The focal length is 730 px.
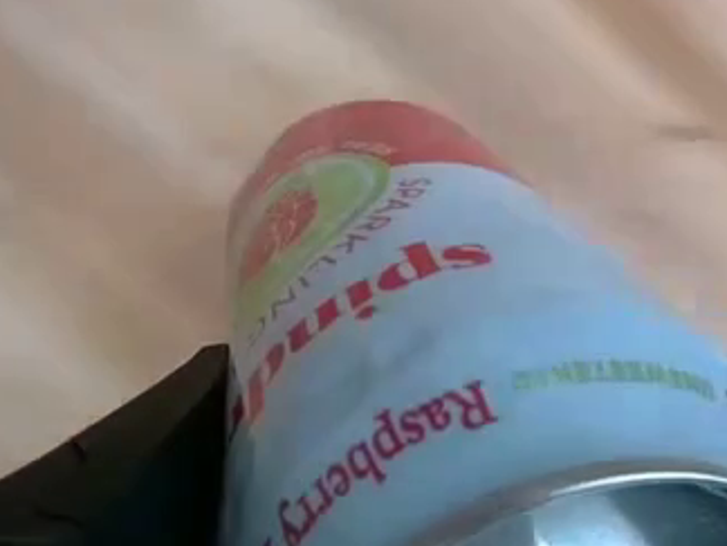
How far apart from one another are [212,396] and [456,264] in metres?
0.03

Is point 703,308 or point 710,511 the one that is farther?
point 703,308

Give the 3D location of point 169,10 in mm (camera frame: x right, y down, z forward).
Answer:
(-47, -65, 181)

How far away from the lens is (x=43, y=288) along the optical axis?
0.21 metres

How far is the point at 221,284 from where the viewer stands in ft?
0.68

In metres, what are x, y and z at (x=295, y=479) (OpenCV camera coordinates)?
(-0.006, 0.020, 0.070)

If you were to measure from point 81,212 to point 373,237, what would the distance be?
0.14 m

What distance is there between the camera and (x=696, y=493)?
0.222 ft

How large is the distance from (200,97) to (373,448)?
5.62 inches

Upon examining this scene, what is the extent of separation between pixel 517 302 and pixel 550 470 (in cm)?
1.9

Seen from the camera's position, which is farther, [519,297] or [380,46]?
[380,46]

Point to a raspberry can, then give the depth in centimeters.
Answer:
[481, 428], 6.4 centimeters

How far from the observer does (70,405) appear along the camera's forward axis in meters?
0.22

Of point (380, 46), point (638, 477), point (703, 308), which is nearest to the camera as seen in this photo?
point (638, 477)

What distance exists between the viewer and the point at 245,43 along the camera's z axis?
0.18 m

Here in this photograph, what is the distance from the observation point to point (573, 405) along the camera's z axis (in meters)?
0.06

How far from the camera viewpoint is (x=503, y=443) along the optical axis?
63mm

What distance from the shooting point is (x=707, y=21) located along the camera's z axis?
17.4 centimetres
